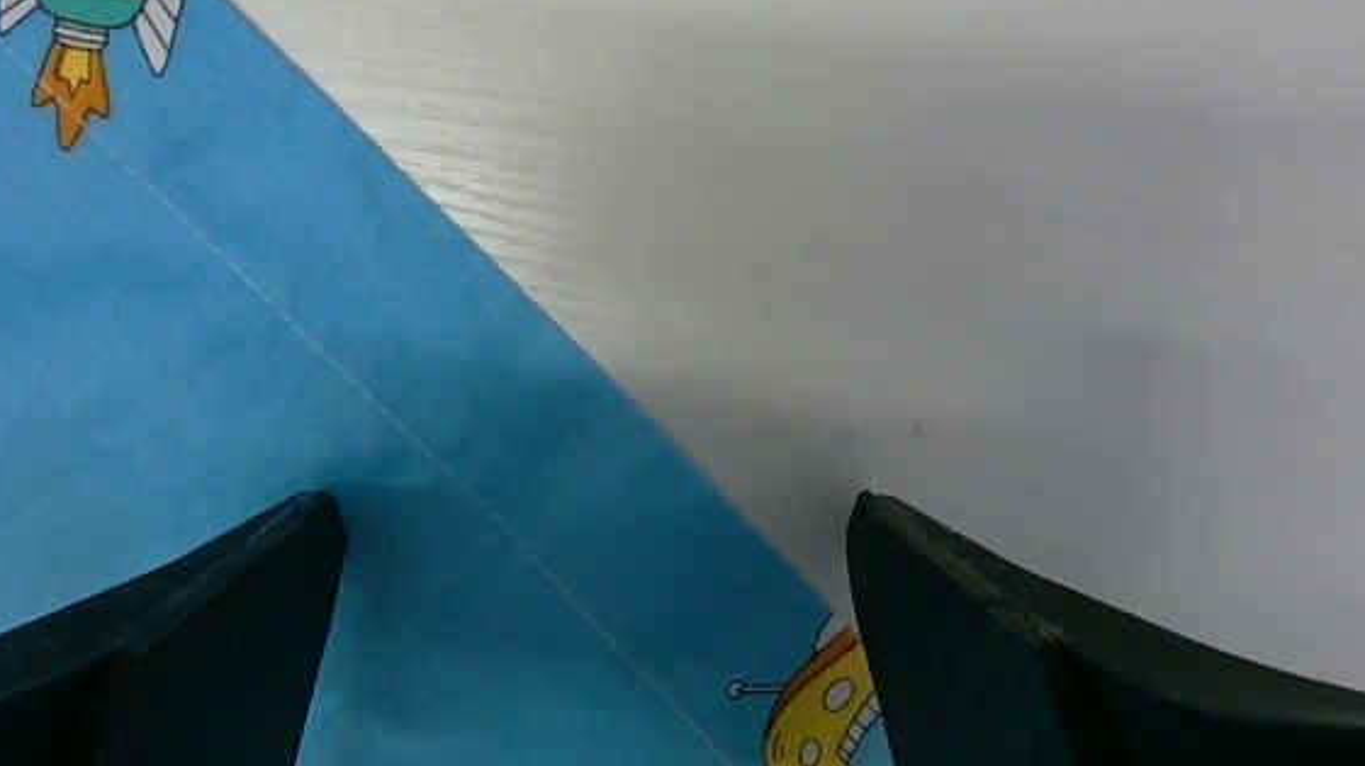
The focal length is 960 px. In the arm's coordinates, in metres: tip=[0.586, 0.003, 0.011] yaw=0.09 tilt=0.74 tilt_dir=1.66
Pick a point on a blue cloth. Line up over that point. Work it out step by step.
Blue cloth: at (96, 348)
Spot straight below the gripper: (588, 507)
Gap right in the picture: about -0.076 m
Gap up in the picture: about 0.025 m
Picture right, in the arm's axes = (cos(yaw), sin(yaw)) = (cos(0.09), sin(0.09)) = (0.996, 0.090)
Picture up, in the arm's axes = (-sin(yaw), cos(yaw)) = (-0.090, 0.996)
Move = gap right * picture right + gap up * picture up = -0.076 * (0.996, 0.090) + 0.025 * (-0.090, 0.996) = (-0.078, 0.018) m
Target = tip + move = (0.586, 0.003) + (-0.078, 0.018) = (0.508, 0.021) m
Length of the move = sqrt((-0.078)^2 + 0.018^2) = 0.080 m
Lined up to begin with (within 0.02 m)? 0.080 >= 0.02, so no
